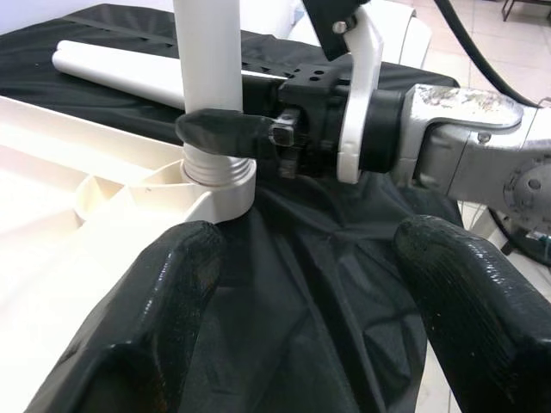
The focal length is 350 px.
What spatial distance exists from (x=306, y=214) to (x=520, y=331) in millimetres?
228

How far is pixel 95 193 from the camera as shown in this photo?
0.26 m

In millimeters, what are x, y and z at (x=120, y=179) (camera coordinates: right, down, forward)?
(-124, -21, 279)

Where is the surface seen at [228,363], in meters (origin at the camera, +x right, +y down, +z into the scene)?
(-0.027, 0.090, 0.200)

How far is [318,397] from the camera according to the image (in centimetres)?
18.9

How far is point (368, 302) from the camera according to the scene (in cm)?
23.2

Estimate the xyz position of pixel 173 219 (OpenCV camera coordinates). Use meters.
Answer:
(-0.073, 0.010, 0.248)

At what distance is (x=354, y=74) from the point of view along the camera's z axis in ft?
0.57

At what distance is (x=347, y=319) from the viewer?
222 millimetres

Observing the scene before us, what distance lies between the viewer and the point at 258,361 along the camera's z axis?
201 mm

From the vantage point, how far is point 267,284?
0.24 meters

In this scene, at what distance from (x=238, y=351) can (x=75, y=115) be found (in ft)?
0.95

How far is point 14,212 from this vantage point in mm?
250

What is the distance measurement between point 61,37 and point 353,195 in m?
0.47

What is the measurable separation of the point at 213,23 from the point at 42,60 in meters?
0.36

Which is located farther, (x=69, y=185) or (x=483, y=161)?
(x=69, y=185)

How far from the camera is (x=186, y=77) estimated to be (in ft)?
0.68

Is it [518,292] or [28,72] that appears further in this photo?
[28,72]

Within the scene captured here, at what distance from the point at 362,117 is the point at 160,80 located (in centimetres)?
26.6

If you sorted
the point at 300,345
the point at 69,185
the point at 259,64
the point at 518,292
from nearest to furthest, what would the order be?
1. the point at 518,292
2. the point at 300,345
3. the point at 69,185
4. the point at 259,64

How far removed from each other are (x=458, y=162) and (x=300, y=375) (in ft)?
0.46

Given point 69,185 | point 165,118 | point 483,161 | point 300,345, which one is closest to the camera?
point 483,161
